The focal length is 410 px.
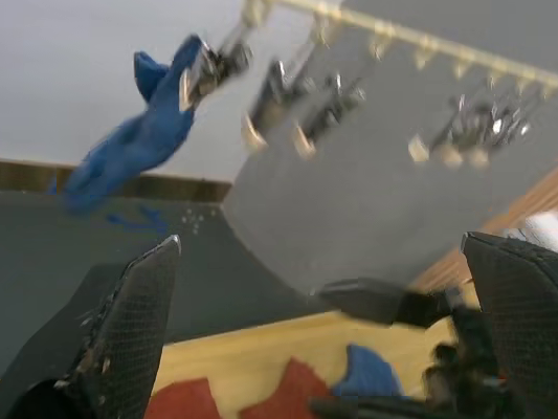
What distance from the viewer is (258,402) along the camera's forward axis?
0.32 metres

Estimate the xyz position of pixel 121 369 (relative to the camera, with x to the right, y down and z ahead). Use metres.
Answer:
(-0.027, 0.027, 0.070)

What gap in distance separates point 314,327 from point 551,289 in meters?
0.33

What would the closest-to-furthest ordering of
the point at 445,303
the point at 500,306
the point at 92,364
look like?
the point at 92,364, the point at 500,306, the point at 445,303

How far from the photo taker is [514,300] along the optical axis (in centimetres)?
8.2

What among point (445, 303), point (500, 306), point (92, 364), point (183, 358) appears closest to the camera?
point (92, 364)

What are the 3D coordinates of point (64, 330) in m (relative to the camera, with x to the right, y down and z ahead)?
(-0.033, 0.019, 0.065)

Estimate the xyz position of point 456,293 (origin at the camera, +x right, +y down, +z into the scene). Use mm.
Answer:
(97, 46, 222)

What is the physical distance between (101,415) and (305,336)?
0.33 meters

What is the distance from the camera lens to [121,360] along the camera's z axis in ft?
0.23

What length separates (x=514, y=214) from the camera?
1.747ft

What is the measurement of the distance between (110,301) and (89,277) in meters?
0.01

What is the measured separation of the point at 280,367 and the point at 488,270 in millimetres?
281

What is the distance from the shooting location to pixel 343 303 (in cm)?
23.0

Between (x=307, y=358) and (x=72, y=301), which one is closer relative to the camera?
(x=72, y=301)

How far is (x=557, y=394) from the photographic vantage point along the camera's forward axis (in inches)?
2.70

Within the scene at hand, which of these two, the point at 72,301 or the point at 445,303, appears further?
the point at 445,303

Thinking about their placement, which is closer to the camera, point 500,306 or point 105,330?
point 105,330

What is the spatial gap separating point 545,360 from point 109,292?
0.08 m

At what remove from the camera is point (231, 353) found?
33.3 cm

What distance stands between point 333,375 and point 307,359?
28mm

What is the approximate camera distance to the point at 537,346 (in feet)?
0.24

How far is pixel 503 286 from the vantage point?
8.7 cm
